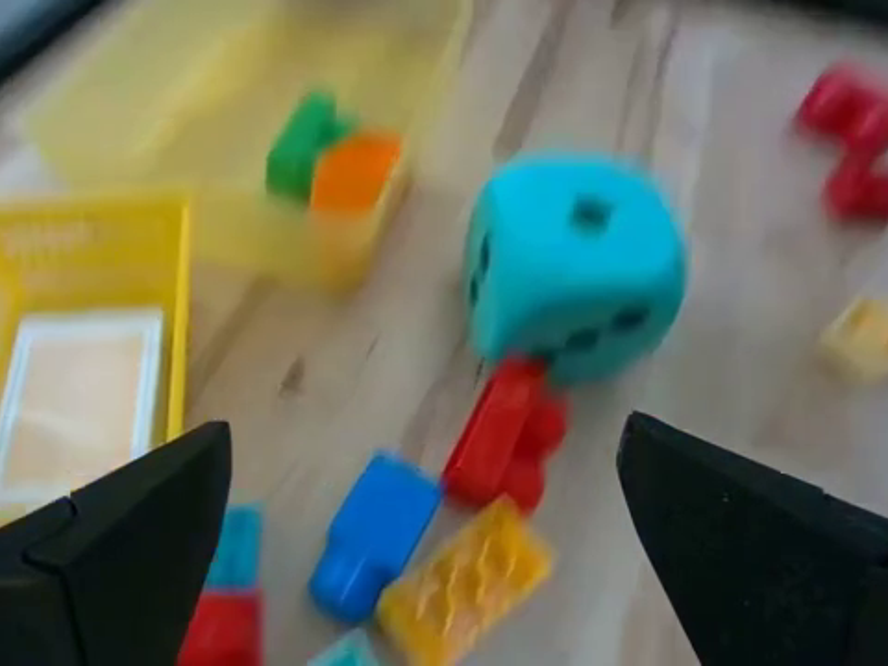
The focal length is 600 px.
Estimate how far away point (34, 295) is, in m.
0.30
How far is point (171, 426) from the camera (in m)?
0.22
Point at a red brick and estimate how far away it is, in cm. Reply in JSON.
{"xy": [509, 430], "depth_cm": 25.2}
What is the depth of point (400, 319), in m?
0.32
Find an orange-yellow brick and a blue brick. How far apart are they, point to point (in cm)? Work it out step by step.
Orange-yellow brick: pixel (468, 578), depth ≈ 23.0 cm
Blue brick: pixel (370, 537), depth ≈ 22.5 cm
Offset in the image plane ≈ 4.2 cm
Depth offset = 23.0 - 22.5 = 0.5 cm
Total distance = √(offset in the image plane² + depth offset²) = √(4.2² + 0.5²) = 4.2 cm
